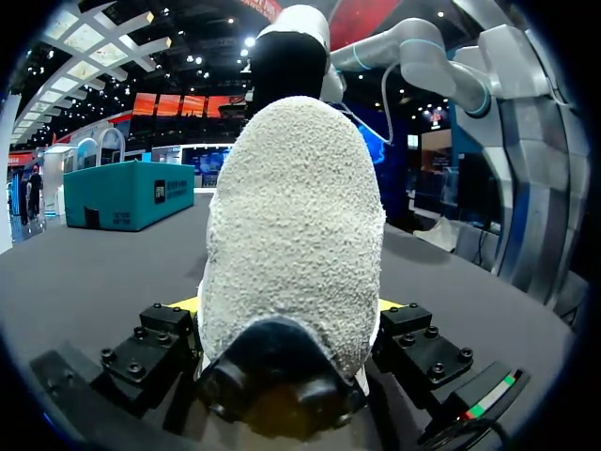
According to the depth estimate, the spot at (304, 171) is 0.060 metres from the camera.
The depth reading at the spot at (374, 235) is 0.062 metres.
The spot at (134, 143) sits 4.177 metres from the camera.
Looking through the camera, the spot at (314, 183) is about 0.060 metres away.
